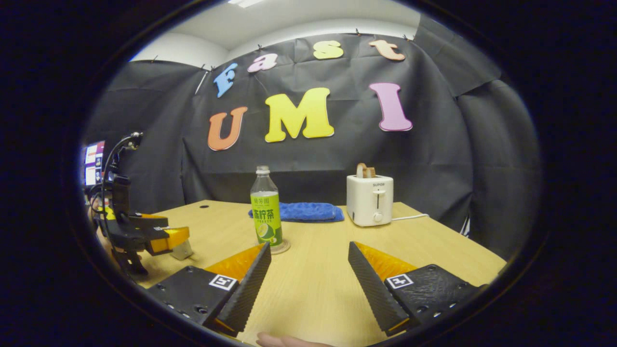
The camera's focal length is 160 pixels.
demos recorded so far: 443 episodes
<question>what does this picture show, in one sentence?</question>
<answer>A wide-angle view from a gripper over a light wood table with a bottle, a white toaster and a blue fuzzy item, in front of a black cloth with colorful letters.</answer>
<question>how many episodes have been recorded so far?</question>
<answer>443 episodes have been recorded so far.</answer>
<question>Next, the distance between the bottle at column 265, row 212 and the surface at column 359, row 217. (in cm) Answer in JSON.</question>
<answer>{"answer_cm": 27.0}</answer>
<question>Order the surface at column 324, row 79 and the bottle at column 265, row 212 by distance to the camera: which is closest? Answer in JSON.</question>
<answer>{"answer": "bottle at column 265, row 212"}</answer>
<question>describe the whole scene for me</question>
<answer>A wooden-topped table holds a green-labelled drink bottle, a white toaster with bread in it and a blue fuzzy item, with the gripper's two jaws in front. Behind it hangs a black cloth with colorful letters reading "Fast UMI". Another black and orange device sits at the left, and a bit of a hand shows at the bottom.</answer>
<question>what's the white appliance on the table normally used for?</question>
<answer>It's a toaster, used for toasting slices of bread.</answer>
